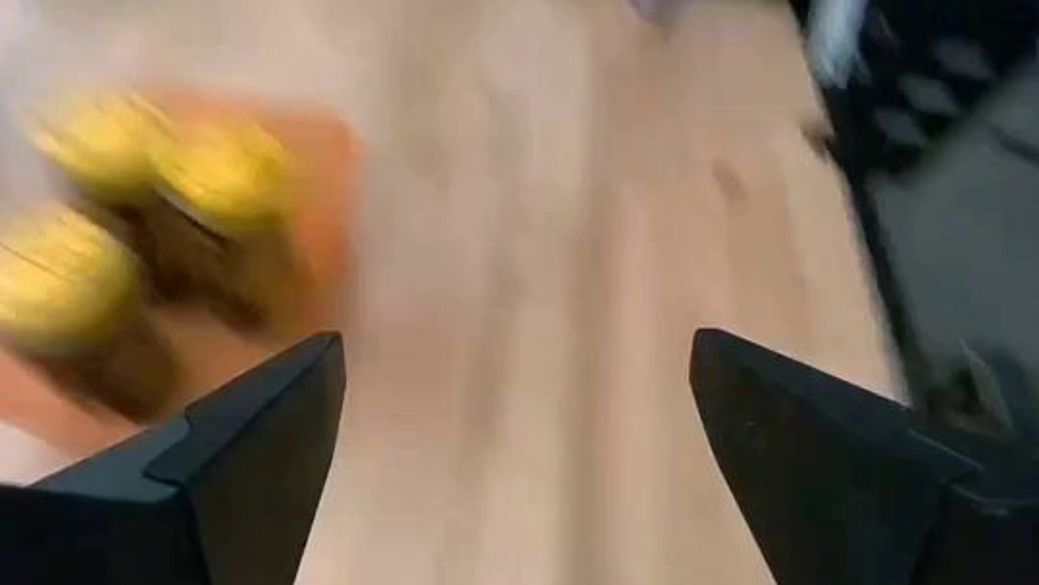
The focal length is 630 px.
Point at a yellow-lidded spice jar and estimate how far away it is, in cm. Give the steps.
Location: (47, 285)
Edge pixels: (35, 367), (130, 251)
Apparent size = sqrt((130 - 35)^2 + (367 - 251)^2) = 150 px
Actual size ≈ 5.2 cm
Distance = focal length * actual size / apparent size = 630 * 5.2 / 150 = 21.8 cm
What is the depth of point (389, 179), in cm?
41.3
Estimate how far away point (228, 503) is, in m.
0.069
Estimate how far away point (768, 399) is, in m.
0.083
